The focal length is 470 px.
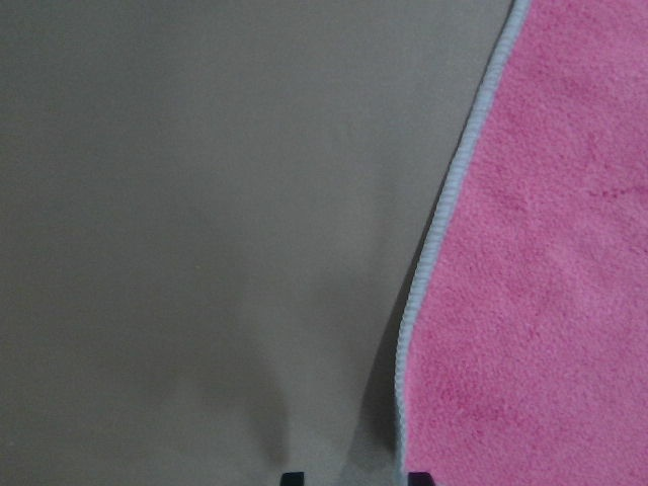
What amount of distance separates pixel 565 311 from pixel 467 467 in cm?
7.2

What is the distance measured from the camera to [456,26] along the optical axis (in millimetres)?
183

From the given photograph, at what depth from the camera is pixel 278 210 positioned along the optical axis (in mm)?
171

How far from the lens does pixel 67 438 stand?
15.9 centimetres

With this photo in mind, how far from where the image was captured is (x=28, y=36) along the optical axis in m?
0.16

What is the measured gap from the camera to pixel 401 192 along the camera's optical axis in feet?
0.59

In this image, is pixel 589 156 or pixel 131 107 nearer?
pixel 131 107

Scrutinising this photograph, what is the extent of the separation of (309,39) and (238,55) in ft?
0.09

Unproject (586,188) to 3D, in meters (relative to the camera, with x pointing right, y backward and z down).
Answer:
(0.106, -0.189, -0.023)

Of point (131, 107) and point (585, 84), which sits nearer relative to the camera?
point (131, 107)

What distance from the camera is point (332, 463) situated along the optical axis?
17.4 centimetres

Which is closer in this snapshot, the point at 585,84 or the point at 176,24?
the point at 176,24

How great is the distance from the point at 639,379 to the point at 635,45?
0.14 metres

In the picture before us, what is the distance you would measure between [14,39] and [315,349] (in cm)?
14.9

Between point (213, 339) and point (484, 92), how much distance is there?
13.9cm

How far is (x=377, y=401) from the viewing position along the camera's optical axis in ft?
0.58

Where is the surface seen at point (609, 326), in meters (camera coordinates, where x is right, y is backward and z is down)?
(0.115, -0.189, 0.033)

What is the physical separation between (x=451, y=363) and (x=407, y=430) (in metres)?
0.03

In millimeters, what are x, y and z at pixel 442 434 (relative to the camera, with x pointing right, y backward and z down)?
(45, -179, 72)

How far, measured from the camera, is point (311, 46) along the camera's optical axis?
17.4cm

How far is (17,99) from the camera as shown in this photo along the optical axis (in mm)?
158
